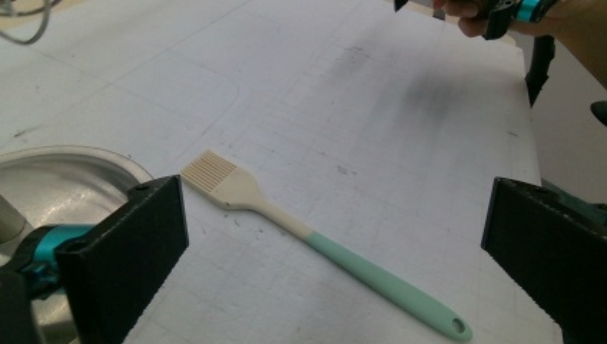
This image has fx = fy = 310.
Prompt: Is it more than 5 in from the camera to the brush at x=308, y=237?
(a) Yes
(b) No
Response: a

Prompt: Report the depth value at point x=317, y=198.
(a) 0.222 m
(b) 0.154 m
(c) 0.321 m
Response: a

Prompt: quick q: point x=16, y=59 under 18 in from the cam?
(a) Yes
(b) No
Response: a

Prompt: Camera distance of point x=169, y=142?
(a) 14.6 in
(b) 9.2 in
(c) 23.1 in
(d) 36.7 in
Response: b

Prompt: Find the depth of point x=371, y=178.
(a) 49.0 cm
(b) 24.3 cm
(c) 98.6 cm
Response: b

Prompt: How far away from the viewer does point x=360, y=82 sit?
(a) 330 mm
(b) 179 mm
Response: a

